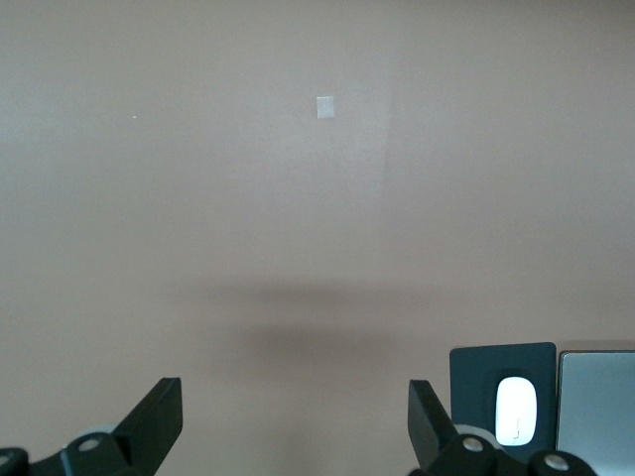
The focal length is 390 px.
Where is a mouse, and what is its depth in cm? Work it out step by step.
Position in the image: (517, 402)
Endpoints: (515, 377), (515, 445)
Apparent size = 445 - 377 = 68 px
True size ≈ 10.8 cm
Depth = focal length * true size / apparent size = 390 * 10.8 / 68 = 61.9 cm
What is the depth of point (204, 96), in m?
0.552
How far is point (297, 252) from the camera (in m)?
0.576
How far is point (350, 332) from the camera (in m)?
0.588
